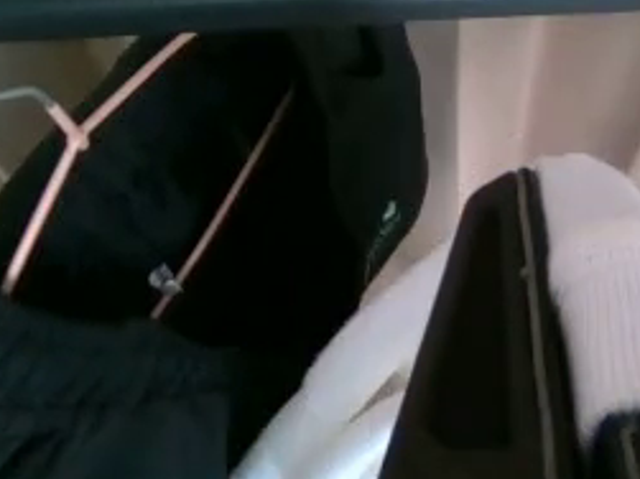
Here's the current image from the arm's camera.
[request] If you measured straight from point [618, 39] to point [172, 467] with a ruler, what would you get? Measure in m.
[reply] It's about 0.537 metres.
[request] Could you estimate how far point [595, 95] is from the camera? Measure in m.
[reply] Its depth is about 0.810 metres.
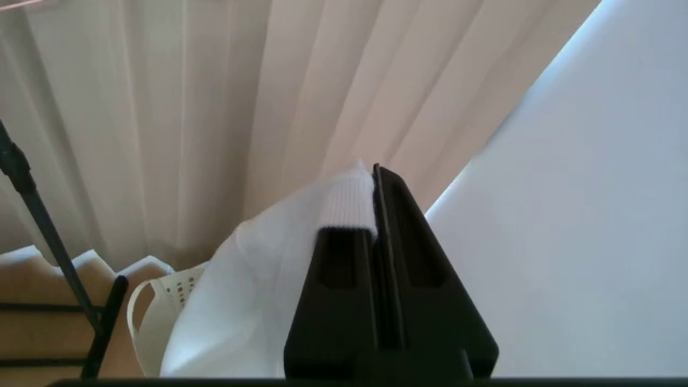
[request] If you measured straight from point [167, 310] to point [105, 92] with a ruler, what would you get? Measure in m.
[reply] It's about 0.625 metres.
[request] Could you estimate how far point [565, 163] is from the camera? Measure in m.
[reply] Its depth is about 0.706 metres.
